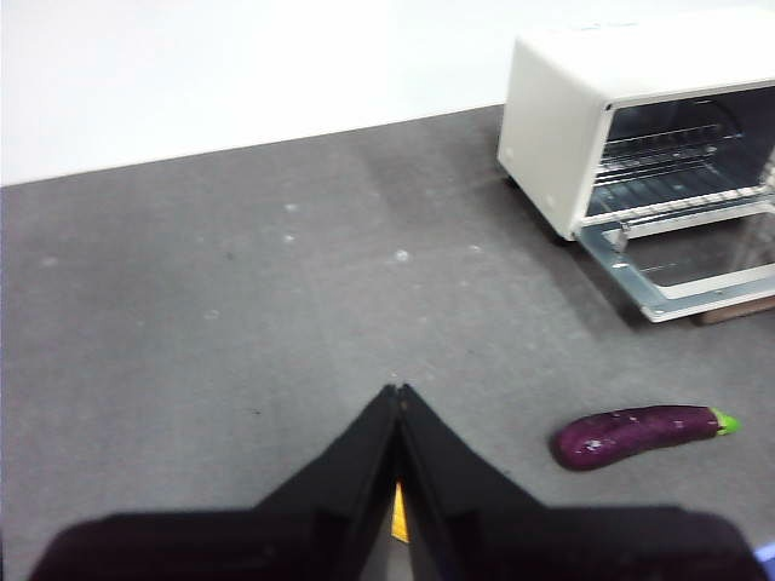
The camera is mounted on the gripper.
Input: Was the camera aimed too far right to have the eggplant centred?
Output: no
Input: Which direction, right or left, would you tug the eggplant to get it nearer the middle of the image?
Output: left
